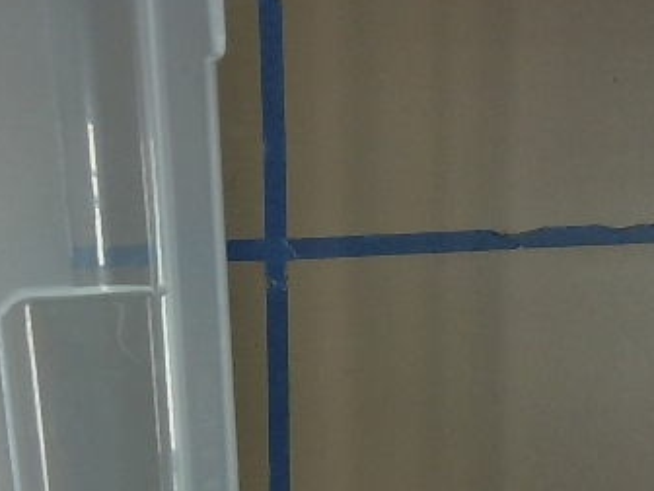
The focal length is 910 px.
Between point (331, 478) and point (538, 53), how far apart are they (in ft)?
0.73

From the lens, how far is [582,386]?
45.5 cm

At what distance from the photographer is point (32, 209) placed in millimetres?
389

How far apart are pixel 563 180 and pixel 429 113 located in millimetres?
73

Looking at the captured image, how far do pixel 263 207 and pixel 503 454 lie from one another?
0.580ft

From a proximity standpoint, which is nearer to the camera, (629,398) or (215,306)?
(215,306)

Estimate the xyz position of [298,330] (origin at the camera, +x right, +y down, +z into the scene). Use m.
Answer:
(-0.013, 0.040, 0.422)

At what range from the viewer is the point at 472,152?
1.370 ft

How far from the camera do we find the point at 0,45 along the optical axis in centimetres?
37.3

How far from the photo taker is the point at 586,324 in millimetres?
447

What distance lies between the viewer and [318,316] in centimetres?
42.2

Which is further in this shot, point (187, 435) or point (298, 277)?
point (298, 277)

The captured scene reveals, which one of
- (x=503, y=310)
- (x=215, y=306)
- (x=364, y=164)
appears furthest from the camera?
(x=503, y=310)

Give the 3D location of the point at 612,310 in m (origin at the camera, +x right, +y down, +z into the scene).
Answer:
(0.140, 0.032, 0.448)

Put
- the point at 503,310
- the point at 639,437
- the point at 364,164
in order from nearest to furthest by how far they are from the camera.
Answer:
the point at 364,164, the point at 503,310, the point at 639,437

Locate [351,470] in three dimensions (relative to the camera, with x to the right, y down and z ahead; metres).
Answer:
(0.012, 0.111, 0.443)

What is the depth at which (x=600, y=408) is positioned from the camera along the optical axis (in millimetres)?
459

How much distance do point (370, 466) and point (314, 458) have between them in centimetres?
2.9

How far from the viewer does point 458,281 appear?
43.0 centimetres

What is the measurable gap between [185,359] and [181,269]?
0.02 m

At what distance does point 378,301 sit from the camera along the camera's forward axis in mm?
426

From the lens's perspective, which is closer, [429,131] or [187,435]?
[187,435]

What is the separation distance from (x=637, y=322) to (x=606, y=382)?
3.4cm
